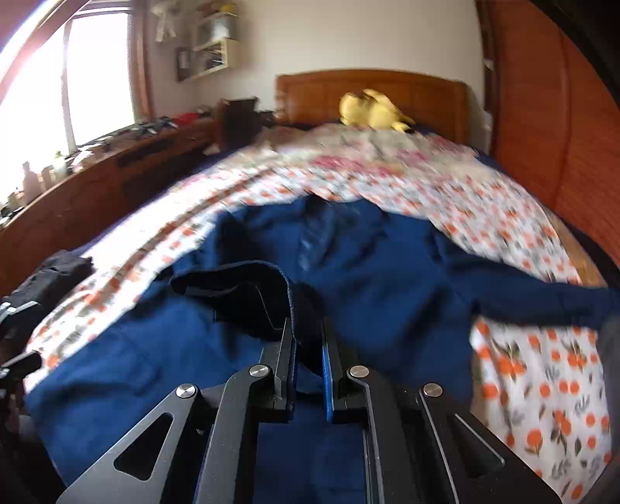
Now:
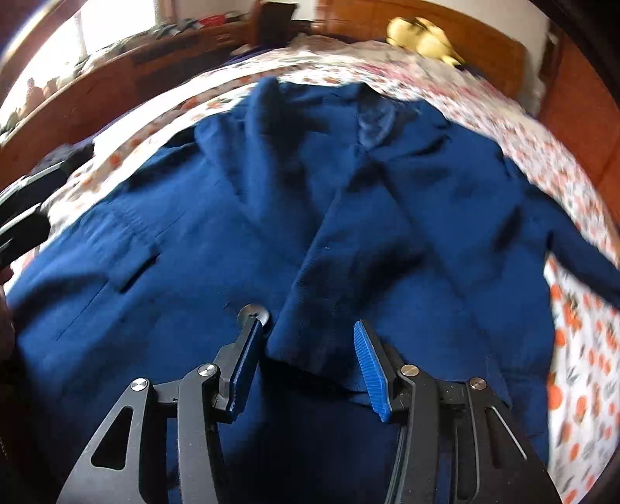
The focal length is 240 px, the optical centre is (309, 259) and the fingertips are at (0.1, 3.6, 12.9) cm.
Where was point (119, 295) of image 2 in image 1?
[136, 398]
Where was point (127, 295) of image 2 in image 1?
[142, 398]
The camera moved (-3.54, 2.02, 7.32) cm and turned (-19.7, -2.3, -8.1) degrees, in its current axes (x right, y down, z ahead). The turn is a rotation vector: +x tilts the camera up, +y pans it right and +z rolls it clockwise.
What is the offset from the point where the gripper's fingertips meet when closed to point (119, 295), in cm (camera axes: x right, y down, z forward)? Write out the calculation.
Same point in image 1: (136, 398)
Lens distortion: too large to triangulate
Depth ≈ 11.3 cm
Right of the camera ≈ -11.8 cm
Down from the camera ≈ 2.2 cm
From the fingertips = (right, down, depth) − fingertips = (-11.8, 2.2, 11.3) − (0.1, 3.6, 12.9) = (-11.9, -1.4, -1.6) cm
Between the fingers? no
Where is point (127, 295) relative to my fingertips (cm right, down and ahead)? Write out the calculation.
Same point in image 1: (142, 398)
Lens distortion: too large to triangulate
Depth ≈ 11.4 cm
Right of the camera ≈ -11.1 cm
Down from the camera ≈ 2.2 cm
From the fingertips = (right, down, depth) − fingertips = (-11.1, 2.2, 11.4) − (0.1, 3.6, 12.9) = (-11.2, -1.4, -1.5) cm
Between the fingers? no
